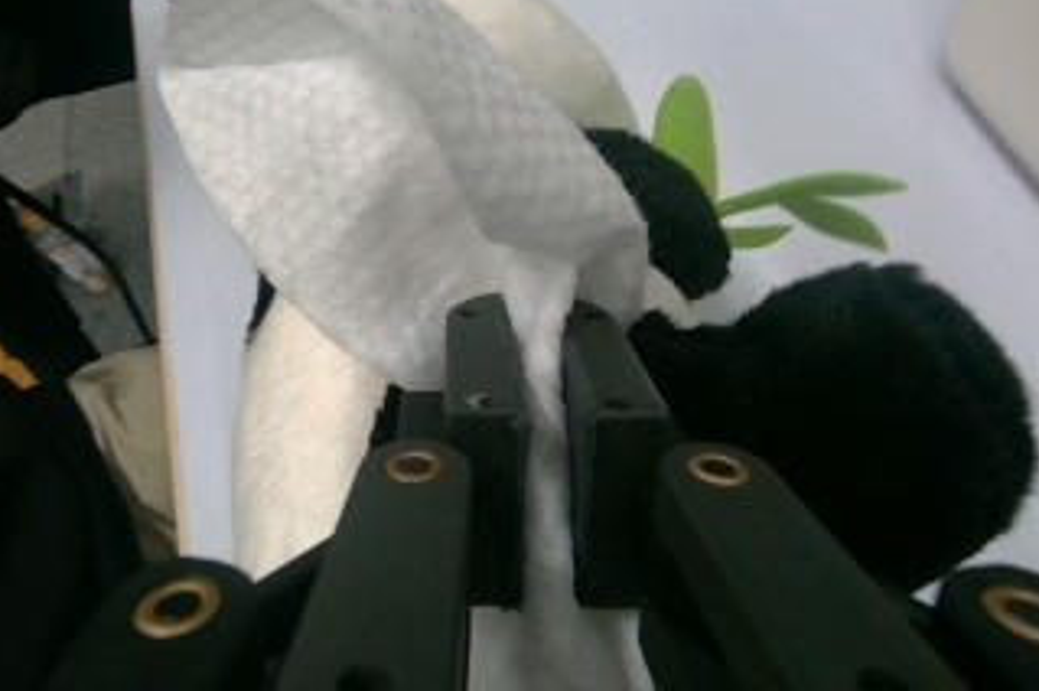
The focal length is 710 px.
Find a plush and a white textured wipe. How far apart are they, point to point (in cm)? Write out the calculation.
Plush: pixel (851, 382), depth ≈ 8.8 cm
White textured wipe: pixel (412, 187), depth ≈ 10.5 cm
Gap across the image ≈ 6.2 cm
Depth gap = 10.5 - 8.8 = 1.7 cm
Total distance = √(gap across the image² + depth gap²) = √(6.2² + 1.7²) = 6.4 cm
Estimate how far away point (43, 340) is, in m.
0.56
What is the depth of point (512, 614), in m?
0.08
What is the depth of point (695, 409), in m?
0.11
